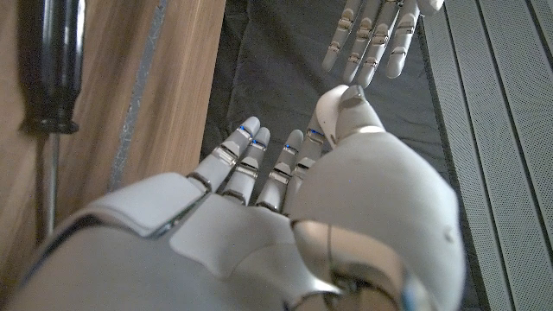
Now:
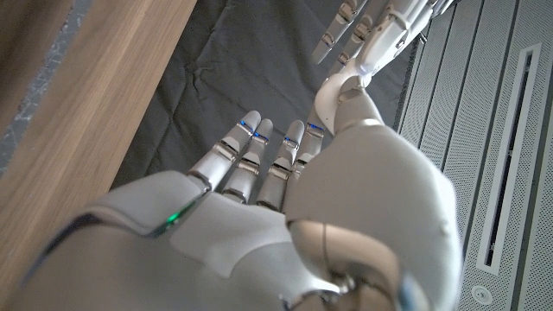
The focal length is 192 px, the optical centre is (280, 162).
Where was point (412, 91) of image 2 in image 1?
[431, 70]
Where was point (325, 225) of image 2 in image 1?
moved
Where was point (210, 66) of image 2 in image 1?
[237, 117]
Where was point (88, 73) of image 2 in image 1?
[149, 145]
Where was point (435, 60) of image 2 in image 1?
[441, 34]
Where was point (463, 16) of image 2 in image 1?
out of view
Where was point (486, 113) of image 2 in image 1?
[532, 51]
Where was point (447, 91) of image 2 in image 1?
[470, 53]
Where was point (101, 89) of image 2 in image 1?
[160, 158]
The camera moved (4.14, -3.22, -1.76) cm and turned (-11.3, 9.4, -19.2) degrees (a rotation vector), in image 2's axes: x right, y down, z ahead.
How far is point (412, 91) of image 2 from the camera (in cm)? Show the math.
Same point in image 1: (431, 70)
Lens distortion: small, but non-square pixels can throw off triangulation
Depth ≈ 159.8 cm
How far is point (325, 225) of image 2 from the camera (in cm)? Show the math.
Same point in image 1: it moved, so can't triangulate
Depth ≈ 5.5 cm
